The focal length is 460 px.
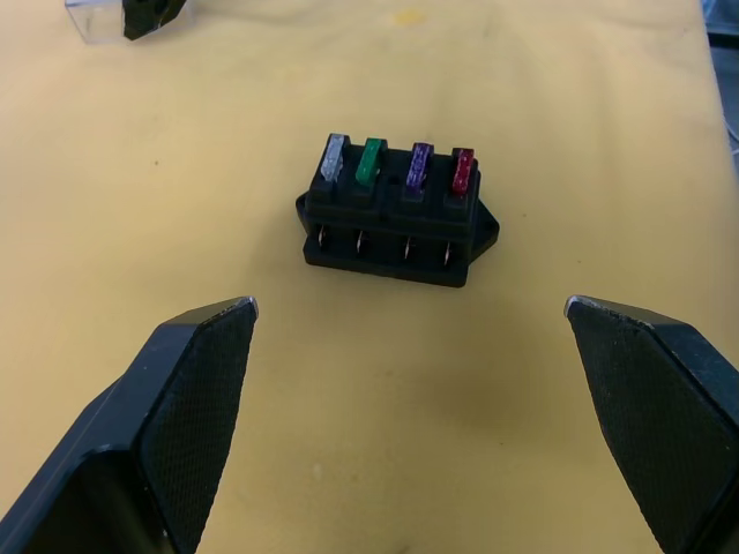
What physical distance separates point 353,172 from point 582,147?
0.112m

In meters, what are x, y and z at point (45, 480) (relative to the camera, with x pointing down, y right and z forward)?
(0.024, -0.038, 0.052)

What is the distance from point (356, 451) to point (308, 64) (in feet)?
0.640

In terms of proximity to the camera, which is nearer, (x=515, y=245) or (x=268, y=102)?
(x=515, y=245)

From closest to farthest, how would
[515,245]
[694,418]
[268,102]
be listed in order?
[694,418] < [515,245] < [268,102]

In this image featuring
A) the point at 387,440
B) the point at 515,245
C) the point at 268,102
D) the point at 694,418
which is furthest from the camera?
the point at 268,102

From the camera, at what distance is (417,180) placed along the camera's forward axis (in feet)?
0.498

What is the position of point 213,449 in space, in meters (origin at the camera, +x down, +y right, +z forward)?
(0.029, -0.027, 0.076)

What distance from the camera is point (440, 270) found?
0.164 metres

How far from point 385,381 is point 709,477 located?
0.101 m

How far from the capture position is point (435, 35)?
246 mm

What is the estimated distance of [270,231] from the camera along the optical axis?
0.188 meters

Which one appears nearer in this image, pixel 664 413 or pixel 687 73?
pixel 664 413

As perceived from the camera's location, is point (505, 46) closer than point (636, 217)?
No

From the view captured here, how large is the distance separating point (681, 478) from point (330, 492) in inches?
3.70

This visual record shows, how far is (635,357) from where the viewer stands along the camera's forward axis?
0.077 metres

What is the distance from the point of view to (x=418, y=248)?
167 millimetres

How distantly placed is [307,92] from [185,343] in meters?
0.187

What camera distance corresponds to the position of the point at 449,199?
150mm

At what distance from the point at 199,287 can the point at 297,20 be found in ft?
0.566

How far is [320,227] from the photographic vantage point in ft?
0.551

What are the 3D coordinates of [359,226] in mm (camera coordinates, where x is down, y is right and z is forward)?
(-18, -4, 160)

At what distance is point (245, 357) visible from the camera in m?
0.099
